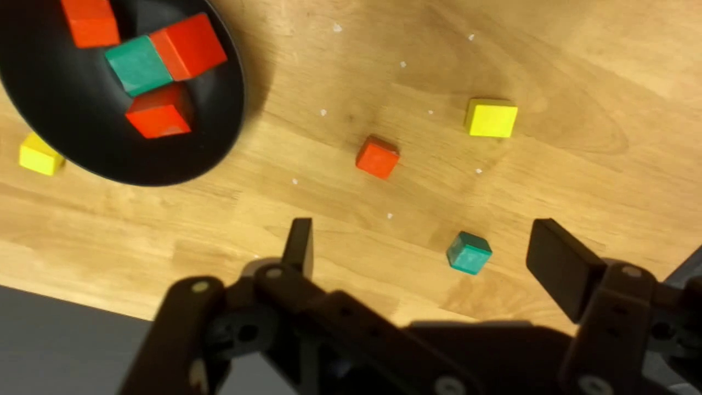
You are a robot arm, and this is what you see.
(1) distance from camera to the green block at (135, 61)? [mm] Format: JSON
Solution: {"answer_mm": 307}
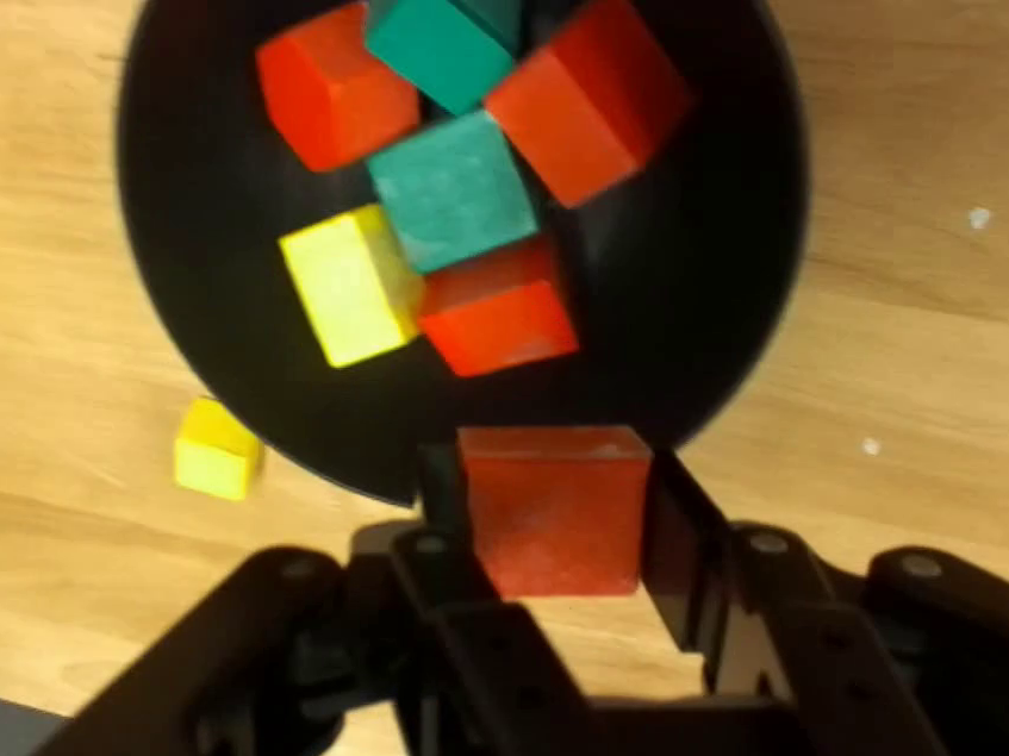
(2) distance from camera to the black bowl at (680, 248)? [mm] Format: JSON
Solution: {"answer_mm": 248}
